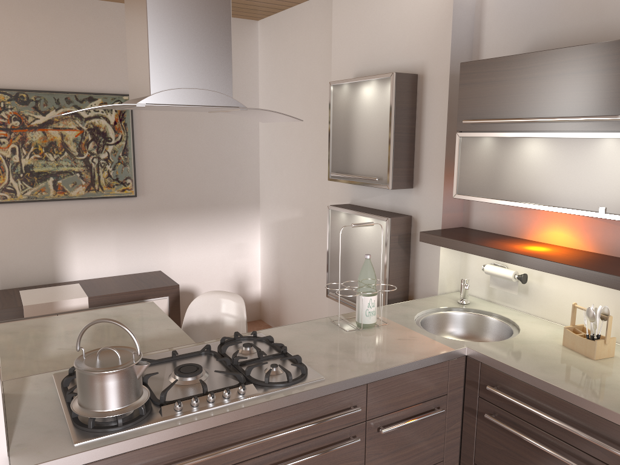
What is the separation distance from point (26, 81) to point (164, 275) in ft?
5.68

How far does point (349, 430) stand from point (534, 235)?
1.27m

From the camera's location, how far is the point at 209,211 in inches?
184

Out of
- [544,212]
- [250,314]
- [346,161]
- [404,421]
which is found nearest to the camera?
[404,421]

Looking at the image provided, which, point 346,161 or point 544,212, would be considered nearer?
point 544,212

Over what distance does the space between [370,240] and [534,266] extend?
1055mm

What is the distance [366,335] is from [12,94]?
10.2ft

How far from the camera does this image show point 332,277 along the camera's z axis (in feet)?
11.2

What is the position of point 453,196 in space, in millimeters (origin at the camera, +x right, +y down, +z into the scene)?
(657, -165, 2453)

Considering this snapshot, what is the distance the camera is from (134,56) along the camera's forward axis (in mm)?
1612

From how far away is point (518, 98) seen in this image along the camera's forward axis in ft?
6.93

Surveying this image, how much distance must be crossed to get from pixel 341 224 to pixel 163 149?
6.21 ft

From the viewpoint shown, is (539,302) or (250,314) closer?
(539,302)

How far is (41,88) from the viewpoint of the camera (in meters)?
3.87

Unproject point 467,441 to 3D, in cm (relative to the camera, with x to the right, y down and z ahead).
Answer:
(64, 84, 217)

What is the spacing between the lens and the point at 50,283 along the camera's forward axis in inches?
161

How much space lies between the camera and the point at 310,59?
397cm

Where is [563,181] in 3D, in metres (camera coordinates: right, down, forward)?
(0.94, -0.19, 1.99)

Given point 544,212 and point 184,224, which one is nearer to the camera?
point 544,212

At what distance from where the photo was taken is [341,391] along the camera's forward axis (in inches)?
72.1

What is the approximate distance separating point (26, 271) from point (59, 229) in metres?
0.38

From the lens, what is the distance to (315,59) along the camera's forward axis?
3.91 metres

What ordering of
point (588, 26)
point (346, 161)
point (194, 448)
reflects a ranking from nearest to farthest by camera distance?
point (194, 448), point (588, 26), point (346, 161)
